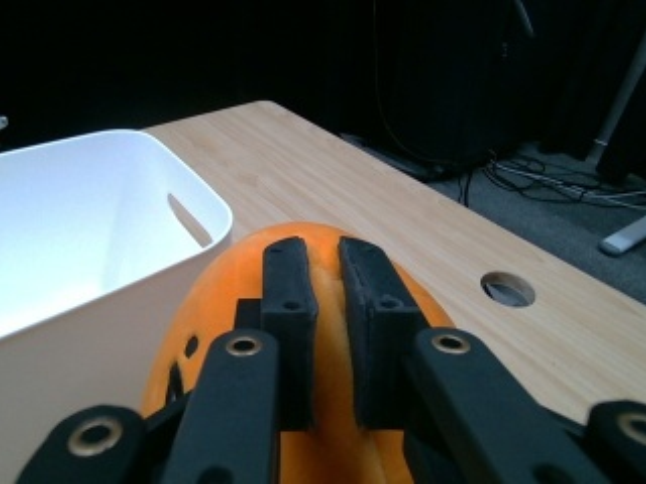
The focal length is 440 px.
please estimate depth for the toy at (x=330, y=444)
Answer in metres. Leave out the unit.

0.082

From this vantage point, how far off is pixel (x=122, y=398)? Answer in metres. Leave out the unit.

0.243

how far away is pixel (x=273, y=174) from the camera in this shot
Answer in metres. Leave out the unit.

0.586

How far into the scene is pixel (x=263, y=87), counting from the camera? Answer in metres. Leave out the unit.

1.679

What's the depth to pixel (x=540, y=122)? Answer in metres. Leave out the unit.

2.104

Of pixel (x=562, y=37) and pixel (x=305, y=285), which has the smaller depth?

pixel (x=305, y=285)

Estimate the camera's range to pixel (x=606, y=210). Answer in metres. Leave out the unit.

1.780

